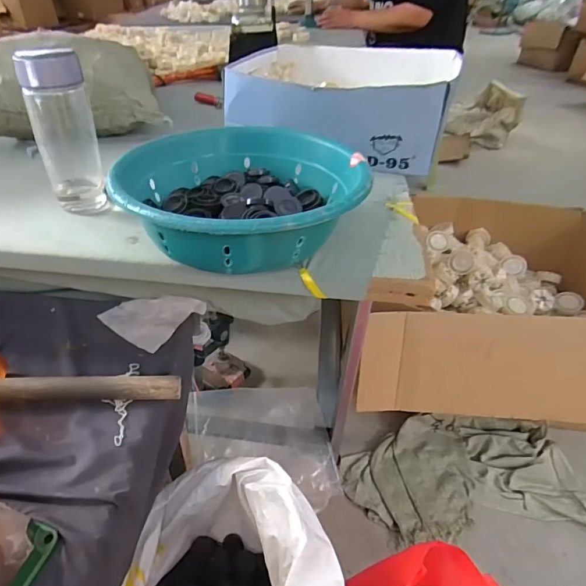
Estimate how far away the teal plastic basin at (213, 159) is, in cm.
46.0
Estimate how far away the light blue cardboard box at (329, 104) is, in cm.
70.3
